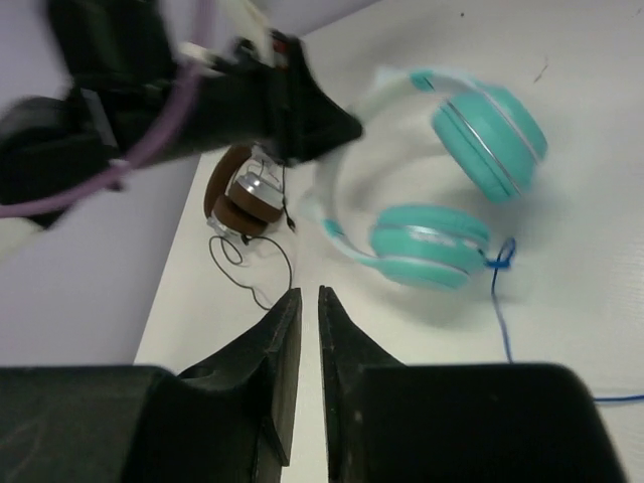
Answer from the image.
Input: Can you tell me whether point [420, 396] or point [122, 226] is closer to the camera?
Output: point [420, 396]
Input: Is point [597, 289] nearer to the camera than point [314, 111], or the other way round?
Output: point [597, 289]
Input: the camera and point [63, 38] less than 20 inches apart?
Output: Yes
Input: Which sits further from the lens, point [610, 331] or point [627, 48]?
Output: point [627, 48]
Input: Straight-line distance, point [314, 111] to point [610, 331]? In inches, please. Number only.
Output: 10.7
